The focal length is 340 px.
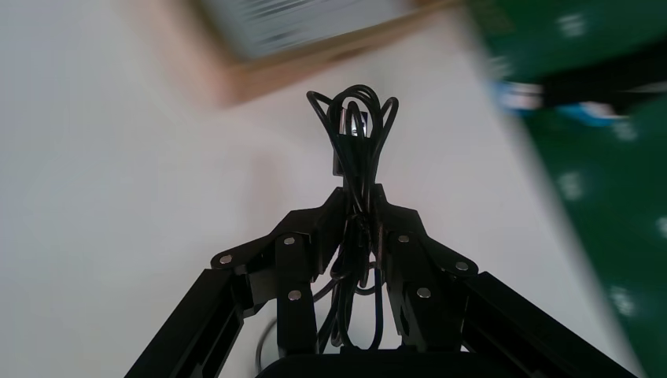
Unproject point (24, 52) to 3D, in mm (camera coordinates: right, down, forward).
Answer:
(-178, -80, 195)

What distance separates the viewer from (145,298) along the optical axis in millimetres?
205

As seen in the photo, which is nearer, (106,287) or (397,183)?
(106,287)

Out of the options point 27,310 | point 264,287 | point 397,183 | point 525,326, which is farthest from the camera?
point 397,183

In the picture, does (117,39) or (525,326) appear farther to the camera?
(117,39)

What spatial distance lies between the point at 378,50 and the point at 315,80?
71mm

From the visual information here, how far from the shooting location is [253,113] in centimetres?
24.4

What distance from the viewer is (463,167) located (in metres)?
0.327

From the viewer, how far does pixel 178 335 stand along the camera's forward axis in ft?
0.249

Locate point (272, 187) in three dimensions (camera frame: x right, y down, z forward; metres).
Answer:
(-0.045, -0.004, 0.243)

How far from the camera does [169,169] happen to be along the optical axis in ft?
0.714

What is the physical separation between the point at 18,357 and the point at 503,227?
1.229 ft

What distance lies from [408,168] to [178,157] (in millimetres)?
180

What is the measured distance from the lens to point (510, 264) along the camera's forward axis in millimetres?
338

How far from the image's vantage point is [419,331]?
0.251ft

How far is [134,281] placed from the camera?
0.668 ft

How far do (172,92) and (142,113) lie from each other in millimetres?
23

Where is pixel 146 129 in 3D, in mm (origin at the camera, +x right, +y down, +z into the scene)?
(-119, -40, 215)

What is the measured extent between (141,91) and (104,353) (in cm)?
15.7

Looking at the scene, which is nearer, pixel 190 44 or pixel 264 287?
pixel 264 287

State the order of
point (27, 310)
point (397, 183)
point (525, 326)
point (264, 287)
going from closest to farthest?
point (525, 326), point (264, 287), point (27, 310), point (397, 183)

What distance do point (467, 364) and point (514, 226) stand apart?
1.077 ft

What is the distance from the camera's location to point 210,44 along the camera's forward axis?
0.233 meters
